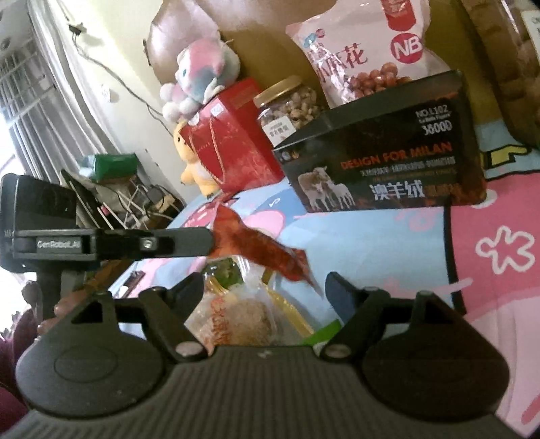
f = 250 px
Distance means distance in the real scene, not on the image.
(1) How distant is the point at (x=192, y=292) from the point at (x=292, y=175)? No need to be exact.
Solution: 19 centimeters.
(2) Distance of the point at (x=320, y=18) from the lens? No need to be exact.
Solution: 28 centimeters.
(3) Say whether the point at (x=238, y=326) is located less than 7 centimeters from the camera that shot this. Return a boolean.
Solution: False
